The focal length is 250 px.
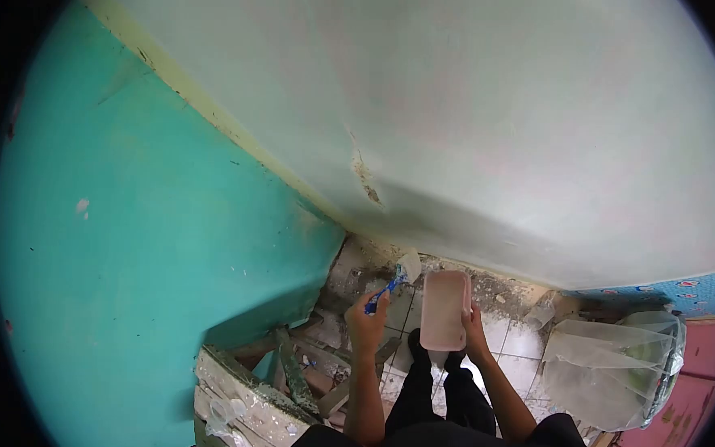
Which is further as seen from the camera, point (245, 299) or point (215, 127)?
point (245, 299)

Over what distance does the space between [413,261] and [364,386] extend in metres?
0.28

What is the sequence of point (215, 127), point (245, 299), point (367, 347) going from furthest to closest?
point (245, 299), point (215, 127), point (367, 347)

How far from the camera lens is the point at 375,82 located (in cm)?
27.2

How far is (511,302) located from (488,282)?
0.20m

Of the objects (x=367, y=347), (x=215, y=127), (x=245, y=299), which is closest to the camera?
(x=367, y=347)

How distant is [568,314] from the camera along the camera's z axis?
1.04 meters

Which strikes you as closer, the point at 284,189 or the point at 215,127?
the point at 215,127

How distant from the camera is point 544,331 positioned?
1.07 m

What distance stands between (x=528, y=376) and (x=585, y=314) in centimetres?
53.3

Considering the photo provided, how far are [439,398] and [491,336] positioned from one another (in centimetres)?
48.2

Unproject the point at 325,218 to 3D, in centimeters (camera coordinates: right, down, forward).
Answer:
(-15.5, -2.3, 118.7)

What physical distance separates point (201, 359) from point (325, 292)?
97.0 cm

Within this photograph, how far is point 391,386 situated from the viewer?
1.21 meters

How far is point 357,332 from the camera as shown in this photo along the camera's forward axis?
43.0 centimetres

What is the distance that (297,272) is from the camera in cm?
114.0

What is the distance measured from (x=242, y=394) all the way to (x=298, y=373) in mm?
219

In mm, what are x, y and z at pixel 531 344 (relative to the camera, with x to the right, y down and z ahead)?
(1016, 714, 1071)

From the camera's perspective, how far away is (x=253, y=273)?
848 mm

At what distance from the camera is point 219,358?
577 millimetres

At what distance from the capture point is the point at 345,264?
150.4 centimetres

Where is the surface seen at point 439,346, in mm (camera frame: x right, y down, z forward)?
(182, 275, 488)
